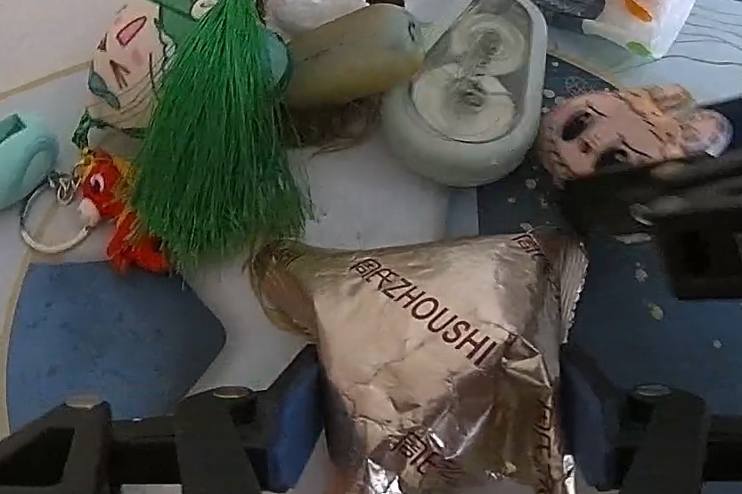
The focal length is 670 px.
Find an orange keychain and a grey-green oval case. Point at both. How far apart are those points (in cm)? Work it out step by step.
Orange keychain: pixel (119, 214), depth ≈ 18.5 cm
Grey-green oval case: pixel (467, 93), depth ≈ 19.9 cm
Gap across the image ≈ 11.1 cm
Depth gap = 19.9 − 18.5 = 1.4 cm
Total distance = √(gap across the image² + depth gap²) = √(11.1² + 1.4²) = 11.2 cm
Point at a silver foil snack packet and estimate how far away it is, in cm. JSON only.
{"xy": [449, 356], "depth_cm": 12.4}
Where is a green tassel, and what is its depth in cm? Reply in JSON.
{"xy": [222, 133], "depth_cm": 17.1}
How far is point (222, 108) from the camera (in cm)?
17.1
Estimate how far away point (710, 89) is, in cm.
25.2
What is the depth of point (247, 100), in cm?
17.5
